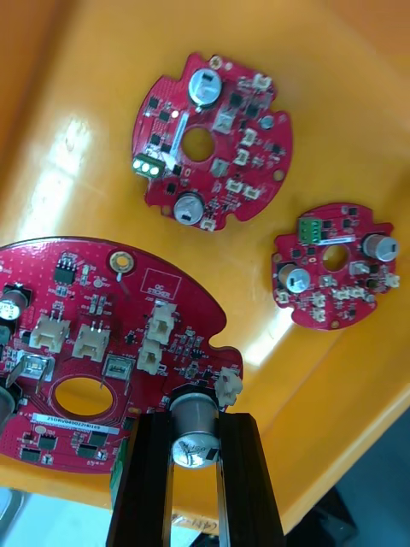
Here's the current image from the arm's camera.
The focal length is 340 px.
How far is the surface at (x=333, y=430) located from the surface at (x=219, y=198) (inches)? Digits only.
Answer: 7.5
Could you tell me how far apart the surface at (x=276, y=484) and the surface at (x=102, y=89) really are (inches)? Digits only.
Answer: 12.2
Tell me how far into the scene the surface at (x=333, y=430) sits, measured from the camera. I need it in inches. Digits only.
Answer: 9.7
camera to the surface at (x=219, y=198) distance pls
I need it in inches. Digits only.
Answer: 7.9
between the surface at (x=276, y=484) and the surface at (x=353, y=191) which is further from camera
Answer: surface at (x=276, y=484)
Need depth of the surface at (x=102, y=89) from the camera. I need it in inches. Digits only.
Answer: 7.1
